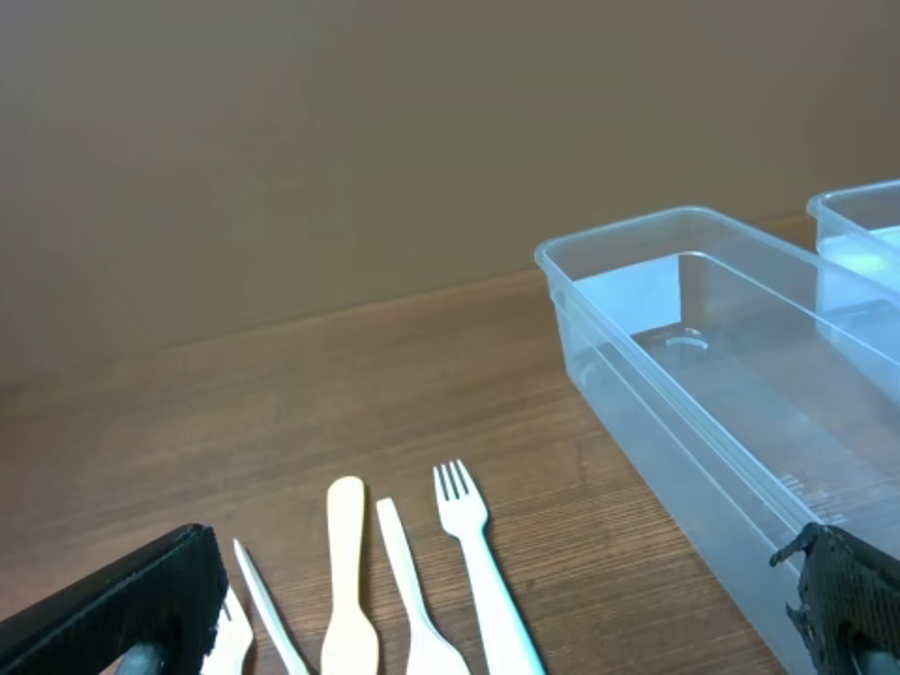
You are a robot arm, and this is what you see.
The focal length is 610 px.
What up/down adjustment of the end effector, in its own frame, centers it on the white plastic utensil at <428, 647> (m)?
0.177 m down

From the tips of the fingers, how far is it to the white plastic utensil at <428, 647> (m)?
around 0.215 m

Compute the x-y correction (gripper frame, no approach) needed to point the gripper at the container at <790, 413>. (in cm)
17.2 cm to the right; 13.6 cm down

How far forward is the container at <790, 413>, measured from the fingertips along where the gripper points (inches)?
around 9.8 in

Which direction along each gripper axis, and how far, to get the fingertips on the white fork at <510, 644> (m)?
0.001 m to the left; 0.171 m down; 0.114 m forward

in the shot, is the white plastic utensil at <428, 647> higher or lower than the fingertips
lower

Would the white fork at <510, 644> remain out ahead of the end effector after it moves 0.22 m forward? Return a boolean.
false

